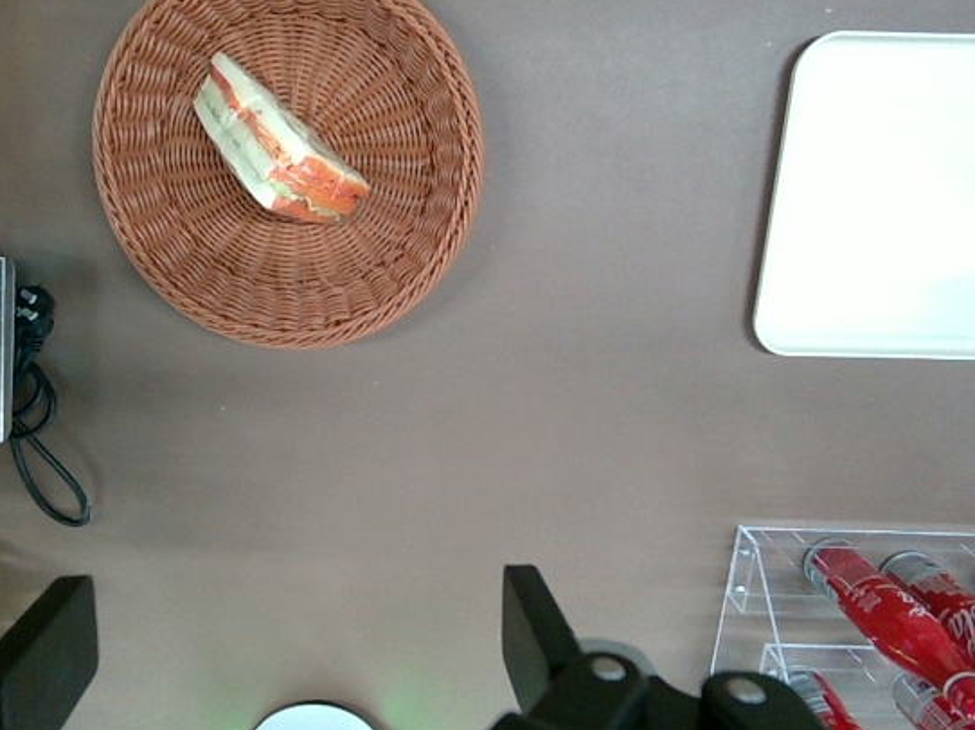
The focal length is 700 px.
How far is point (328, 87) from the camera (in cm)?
54.3
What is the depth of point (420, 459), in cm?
64.5
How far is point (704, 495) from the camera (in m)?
0.655
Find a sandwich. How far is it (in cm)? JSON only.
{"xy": [277, 141], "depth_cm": 45.7}
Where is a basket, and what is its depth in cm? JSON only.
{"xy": [186, 277], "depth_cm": 56.2}
